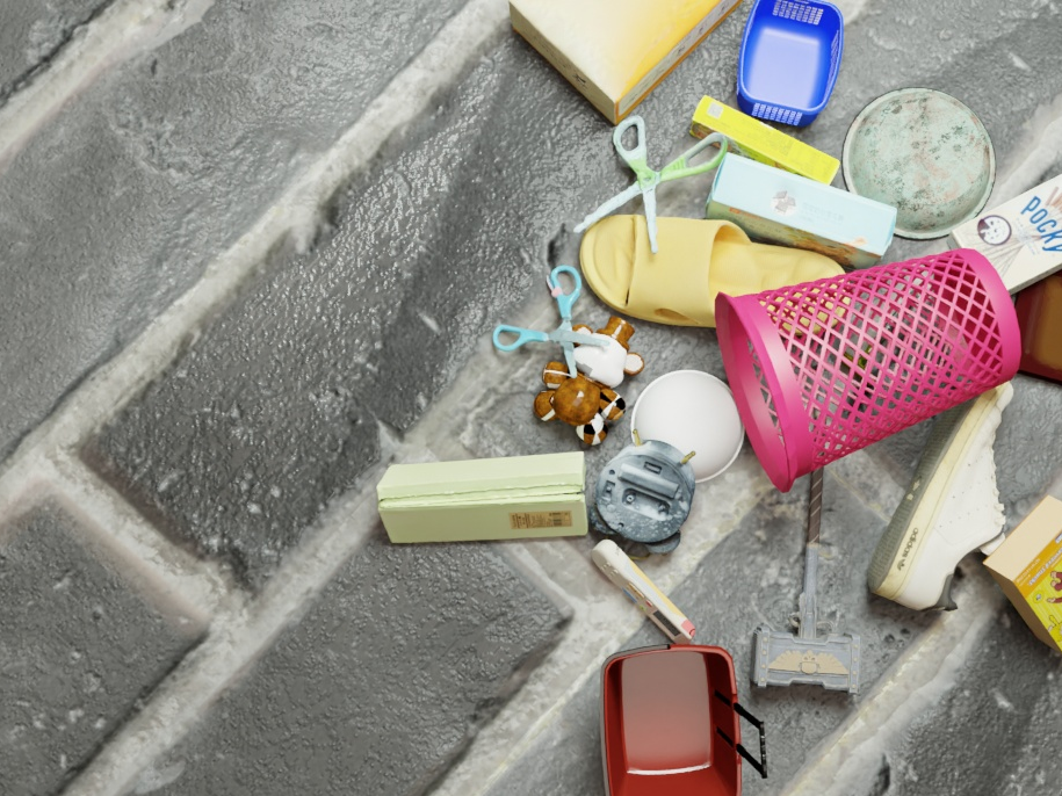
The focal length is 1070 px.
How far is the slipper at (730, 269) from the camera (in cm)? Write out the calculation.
Edges: (578, 254), (844, 272)
True span across the view ≈ 25.2 cm
Apparent span = √((844 - 578)² + (272 - 254)²) = 267 px
Depth = focal length · true span / apparent span = 1070 · 25.2 / 267 = 101.0 cm
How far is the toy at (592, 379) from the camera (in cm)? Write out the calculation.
Edges: (624, 319), (565, 423)
True span across the view ≈ 11.3 cm
Apparent span = √((624 - 565)² + (423 - 319)²) = 120 px
Depth = focal length · true span / apparent span = 1070 · 11.3 / 120 = 100.8 cm
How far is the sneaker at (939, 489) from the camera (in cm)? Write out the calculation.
Edges: (1010, 383), (906, 606)
True span across the view ≈ 23.1 cm
Apparent span = √((1010 - 906)² + (606 - 383)²) = 246 px
Depth = focal length · true span / apparent span = 1070 · 23.1 / 246 = 100.5 cm
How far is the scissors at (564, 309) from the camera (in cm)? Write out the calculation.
Edges: (578, 271), (499, 350)
True span across the view ≈ 10.5 cm
Apparent span = √((578 - 499)² + (350 - 271)²) = 112 px
Depth = focal length · true span / apparent span = 1070 · 10.5 / 112 = 100.3 cm
